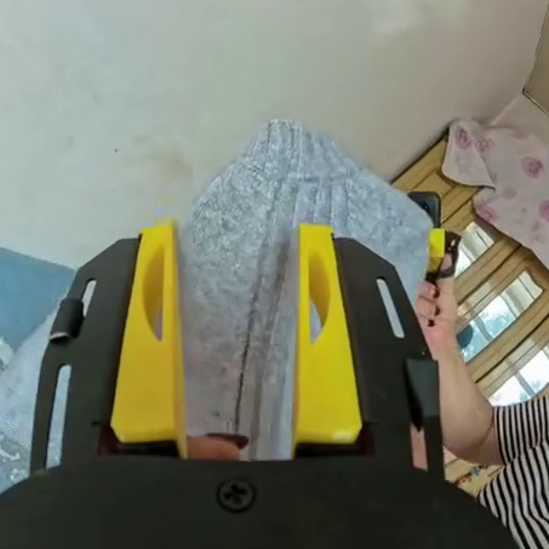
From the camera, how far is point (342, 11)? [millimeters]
668
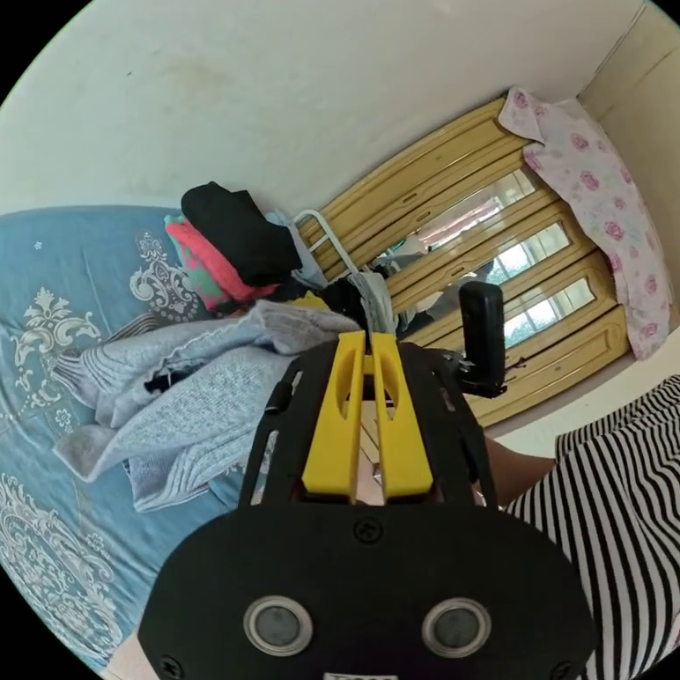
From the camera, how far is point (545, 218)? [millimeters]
852
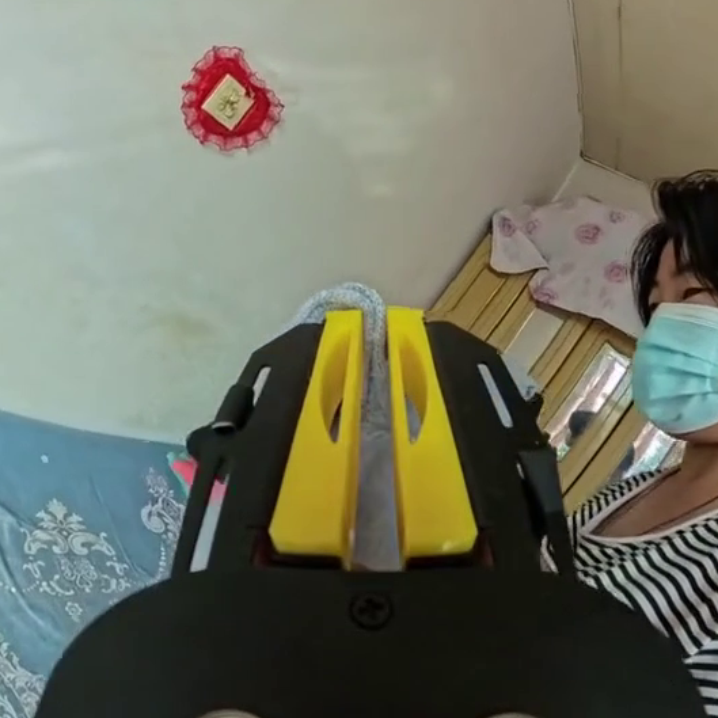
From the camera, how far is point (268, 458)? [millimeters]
78
